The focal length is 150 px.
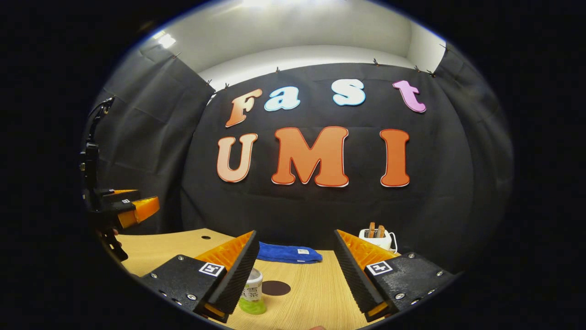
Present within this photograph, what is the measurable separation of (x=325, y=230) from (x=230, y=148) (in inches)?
30.66

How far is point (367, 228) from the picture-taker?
535mm

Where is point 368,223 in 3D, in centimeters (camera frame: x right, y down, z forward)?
(32.3, 27.0, 53.7)

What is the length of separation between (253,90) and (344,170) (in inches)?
40.05

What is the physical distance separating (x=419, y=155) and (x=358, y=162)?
13.24 inches

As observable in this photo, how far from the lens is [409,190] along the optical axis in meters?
0.506

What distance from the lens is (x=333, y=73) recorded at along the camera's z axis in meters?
0.842

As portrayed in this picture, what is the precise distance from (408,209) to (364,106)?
649 mm

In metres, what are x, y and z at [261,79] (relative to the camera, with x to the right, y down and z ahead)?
(-0.296, -0.899, 1.056)

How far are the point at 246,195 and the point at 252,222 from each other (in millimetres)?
168

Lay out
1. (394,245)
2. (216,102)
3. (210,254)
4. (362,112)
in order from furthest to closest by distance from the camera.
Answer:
(216,102), (362,112), (394,245), (210,254)

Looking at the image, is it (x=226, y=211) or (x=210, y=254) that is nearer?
(x=210, y=254)

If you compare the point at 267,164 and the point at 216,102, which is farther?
the point at 216,102

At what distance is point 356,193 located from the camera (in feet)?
1.927

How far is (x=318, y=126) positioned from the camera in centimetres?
72.7

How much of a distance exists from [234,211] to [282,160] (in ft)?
1.430

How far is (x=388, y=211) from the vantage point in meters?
0.521

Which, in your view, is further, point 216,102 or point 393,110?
point 216,102

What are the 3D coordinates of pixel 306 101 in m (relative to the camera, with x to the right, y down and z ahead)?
(0.075, -0.472, 0.813)

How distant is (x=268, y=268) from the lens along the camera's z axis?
0.459 meters

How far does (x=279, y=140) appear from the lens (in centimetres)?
77.7

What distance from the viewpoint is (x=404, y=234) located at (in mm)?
469

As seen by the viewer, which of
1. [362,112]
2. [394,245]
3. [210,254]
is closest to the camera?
[210,254]
